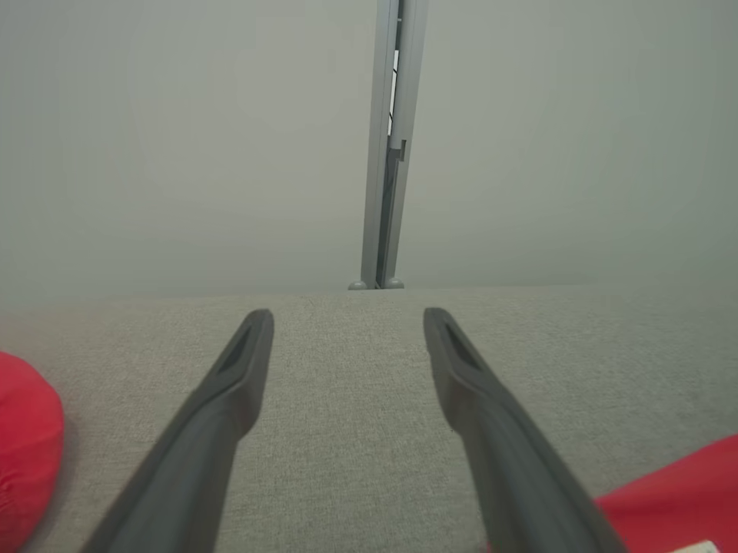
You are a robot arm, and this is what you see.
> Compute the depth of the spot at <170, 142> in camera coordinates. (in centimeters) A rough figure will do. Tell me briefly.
The spot at <170, 142> appears at a camera distance of 58 cm.
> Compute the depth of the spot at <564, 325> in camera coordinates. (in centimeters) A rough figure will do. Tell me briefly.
The spot at <564, 325> appears at a camera distance of 38 cm.
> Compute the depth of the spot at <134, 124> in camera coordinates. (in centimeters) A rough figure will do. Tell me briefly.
The spot at <134, 124> appears at a camera distance of 56 cm.
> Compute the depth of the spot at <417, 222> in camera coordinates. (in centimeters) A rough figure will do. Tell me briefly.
The spot at <417, 222> appears at a camera distance of 71 cm.
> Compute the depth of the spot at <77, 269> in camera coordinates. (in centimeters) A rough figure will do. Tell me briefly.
The spot at <77, 269> appears at a camera distance of 63 cm.
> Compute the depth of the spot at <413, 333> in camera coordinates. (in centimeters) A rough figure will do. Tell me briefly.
The spot at <413, 333> appears at a camera distance of 34 cm.
